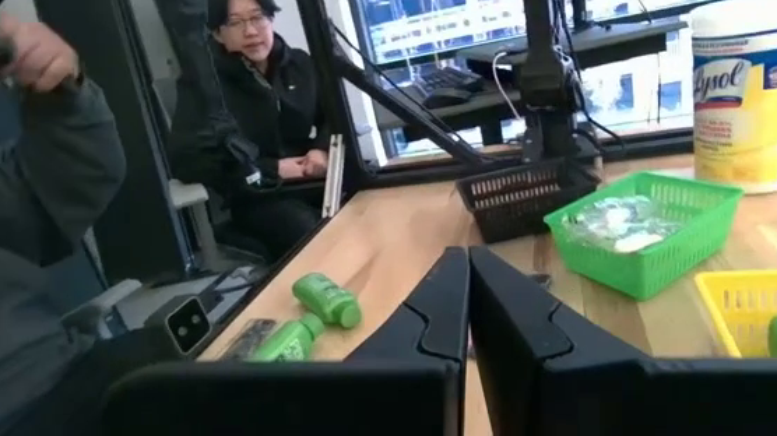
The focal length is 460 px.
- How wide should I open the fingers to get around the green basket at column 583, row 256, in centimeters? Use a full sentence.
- The physical width of the green basket at column 583, row 256 comes out to 16.8 centimeters.
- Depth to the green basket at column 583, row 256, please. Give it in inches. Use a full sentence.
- From where the picture was taken, the green basket at column 583, row 256 is about 16.4 inches away.
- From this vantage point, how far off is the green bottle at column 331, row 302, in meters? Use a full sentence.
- The green bottle at column 331, row 302 is at a depth of 0.435 meters.
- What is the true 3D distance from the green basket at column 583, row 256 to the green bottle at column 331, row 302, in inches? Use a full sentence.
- A string stretched from the green basket at column 583, row 256 to the green bottle at column 331, row 302 would measure 9.4 inches.
